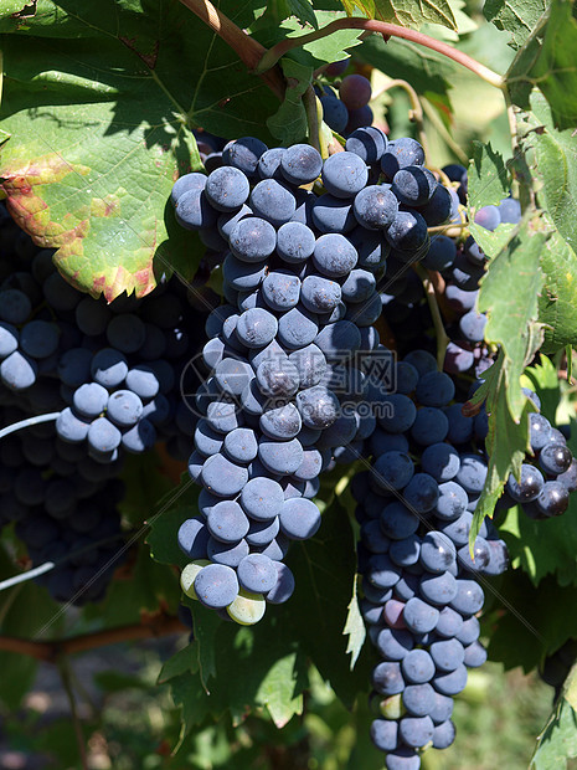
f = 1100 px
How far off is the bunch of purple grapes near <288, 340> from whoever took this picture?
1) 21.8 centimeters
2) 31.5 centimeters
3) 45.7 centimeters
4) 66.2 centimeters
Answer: 3)
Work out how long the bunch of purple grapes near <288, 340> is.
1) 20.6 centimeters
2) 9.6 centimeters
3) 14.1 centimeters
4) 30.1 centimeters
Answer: 1)
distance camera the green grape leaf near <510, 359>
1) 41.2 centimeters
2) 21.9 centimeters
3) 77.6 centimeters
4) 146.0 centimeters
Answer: 1)
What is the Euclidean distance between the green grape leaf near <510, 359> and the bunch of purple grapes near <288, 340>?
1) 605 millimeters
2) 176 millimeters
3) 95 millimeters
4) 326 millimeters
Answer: 3)
